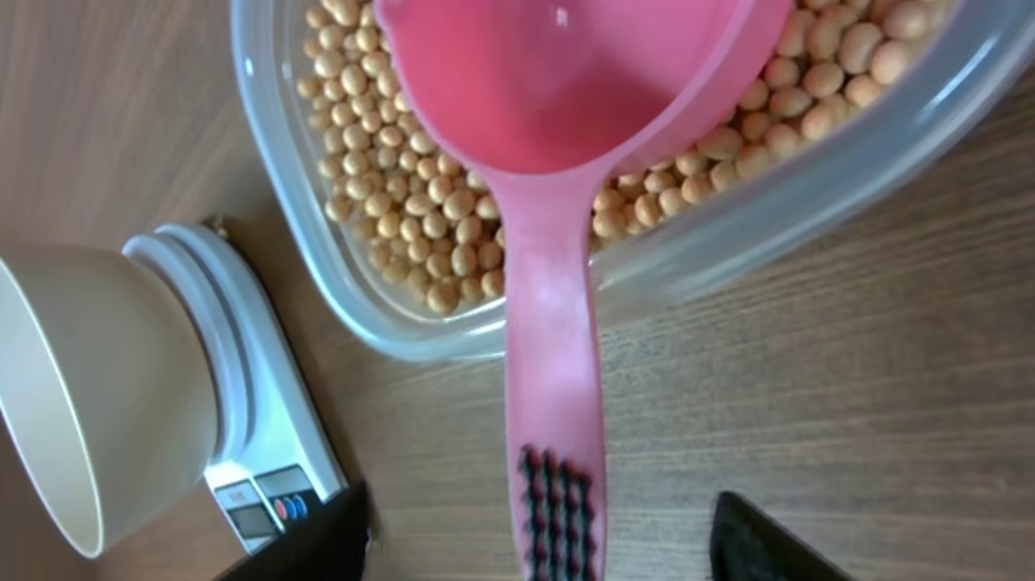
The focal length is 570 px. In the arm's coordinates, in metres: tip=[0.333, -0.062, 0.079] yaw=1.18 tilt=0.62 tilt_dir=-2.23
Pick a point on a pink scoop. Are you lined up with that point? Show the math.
Pink scoop: at (567, 87)
Where the gripper would land, going straight down: (571, 488)
Error right in the picture ≈ -0.024 m
Error up in the picture ≈ 0.072 m
Picture right, in the arm's axes = (cos(yaw), sin(yaw)) = (cos(1.18), sin(1.18)) = (0.381, 0.925)
Picture up, in the arm's axes = (-sin(yaw), cos(yaw)) = (-0.925, 0.381)
Move = error right × picture right + error up × picture up = -0.024 × (0.381, 0.925) + 0.072 × (-0.925, 0.381) = (-0.076, 0.005) m
Goal = tip + move = (0.333, -0.062) + (-0.076, 0.005) = (0.257, -0.057) m
Length of the move = √((-0.076)² + 0.005²) = 0.076 m
Lined up (within 0.02 m)? 0.076 ≥ 0.02, so no
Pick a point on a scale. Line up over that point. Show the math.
Scale: at (273, 474)
Where the gripper would land, going straight down: (571, 488)
Error right in the picture ≈ -0.241 m
Error up in the picture ≈ -0.119 m, after correcting for the viewing angle (in raw pixels, the point is above the landing spot)
Picture right, in the arm's axes = (cos(yaw), sin(yaw)) = (cos(1.18), sin(1.18)) = (0.381, 0.925)
Picture up, in the arm's axes = (-sin(yaw), cos(yaw)) = (-0.925, 0.381)
Move = error right × picture right + error up × picture up = -0.241 × (0.381, 0.925) + (-0.119) × (-0.925, 0.381) = (0.018, -0.268) m
Goal = tip + move = (0.333, -0.062) + (0.018, -0.268) = (0.351, -0.330) m
Length of the move = √(0.018² + (-0.268)²) = 0.269 m
Lined up already (within 0.02 m)? 0.269 ≥ 0.02, so no
